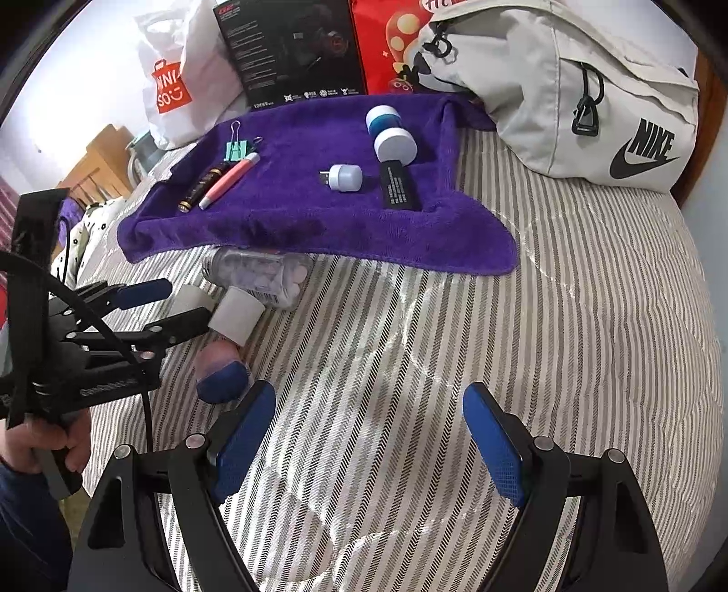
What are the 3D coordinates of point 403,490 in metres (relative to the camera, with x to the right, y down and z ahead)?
(0.018, 0.095, 0.125)

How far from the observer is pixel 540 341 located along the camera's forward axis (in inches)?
5.87

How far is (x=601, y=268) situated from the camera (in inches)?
6.38

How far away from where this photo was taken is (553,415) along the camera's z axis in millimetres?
128

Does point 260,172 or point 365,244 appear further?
point 260,172

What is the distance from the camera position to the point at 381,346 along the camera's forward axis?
0.538ft

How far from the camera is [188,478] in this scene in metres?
0.05

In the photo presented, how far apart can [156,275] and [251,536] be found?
25.4 cm

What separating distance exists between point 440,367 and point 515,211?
0.14 meters

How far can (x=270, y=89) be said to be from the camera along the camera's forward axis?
0.33 metres

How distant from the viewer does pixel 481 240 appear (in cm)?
16.2

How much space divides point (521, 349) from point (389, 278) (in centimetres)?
9.6

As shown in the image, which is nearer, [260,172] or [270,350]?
[270,350]

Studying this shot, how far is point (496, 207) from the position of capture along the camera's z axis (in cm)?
20.0

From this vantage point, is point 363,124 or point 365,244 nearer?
point 365,244

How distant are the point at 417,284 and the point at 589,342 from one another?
0.12 metres

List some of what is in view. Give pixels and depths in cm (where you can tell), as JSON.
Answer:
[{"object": "striped bedspread", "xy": [546, 318], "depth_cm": 15.4}, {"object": "grey Nike backpack", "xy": [568, 91]}]

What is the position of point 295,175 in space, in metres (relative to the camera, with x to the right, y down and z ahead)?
(-0.073, -0.133, 0.247)
